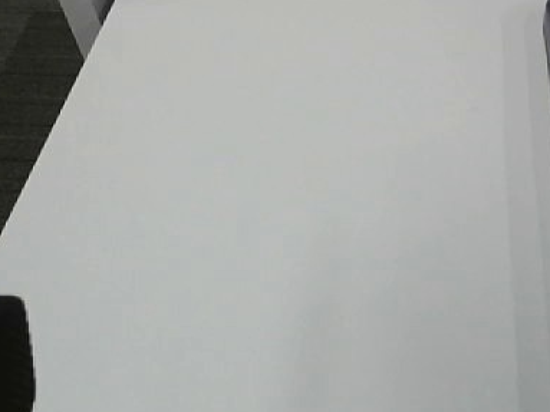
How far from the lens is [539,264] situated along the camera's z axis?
15.69 inches

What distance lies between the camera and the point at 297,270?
1.353ft

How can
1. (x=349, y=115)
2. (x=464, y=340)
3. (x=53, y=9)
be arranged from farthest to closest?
(x=53, y=9)
(x=349, y=115)
(x=464, y=340)

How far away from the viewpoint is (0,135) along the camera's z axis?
1439mm

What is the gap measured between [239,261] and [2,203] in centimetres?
104.5

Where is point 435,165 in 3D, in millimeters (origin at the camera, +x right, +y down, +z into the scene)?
(102, -25, 444)

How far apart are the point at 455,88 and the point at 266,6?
165 mm

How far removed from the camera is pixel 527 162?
438 millimetres

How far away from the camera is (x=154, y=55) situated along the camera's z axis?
525 millimetres

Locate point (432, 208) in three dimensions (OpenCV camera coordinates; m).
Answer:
(0.096, 0.002, 0.426)

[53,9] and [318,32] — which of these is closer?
[318,32]

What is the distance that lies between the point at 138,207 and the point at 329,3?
22.1cm

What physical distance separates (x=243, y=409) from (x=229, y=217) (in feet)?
0.386

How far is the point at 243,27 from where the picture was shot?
53.2 centimetres

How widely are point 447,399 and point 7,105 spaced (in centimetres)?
132.7

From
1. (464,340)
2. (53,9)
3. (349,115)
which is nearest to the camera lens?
(464,340)

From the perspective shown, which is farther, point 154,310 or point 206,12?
point 206,12

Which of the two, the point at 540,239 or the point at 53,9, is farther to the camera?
the point at 53,9

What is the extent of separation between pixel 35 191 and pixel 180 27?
0.168 metres

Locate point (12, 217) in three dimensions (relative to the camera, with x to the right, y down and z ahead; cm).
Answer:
(-16.3, 0.7, 45.2)

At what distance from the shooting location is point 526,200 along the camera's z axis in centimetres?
42.3

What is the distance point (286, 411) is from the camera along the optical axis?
36.7cm

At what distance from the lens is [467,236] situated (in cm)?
41.4
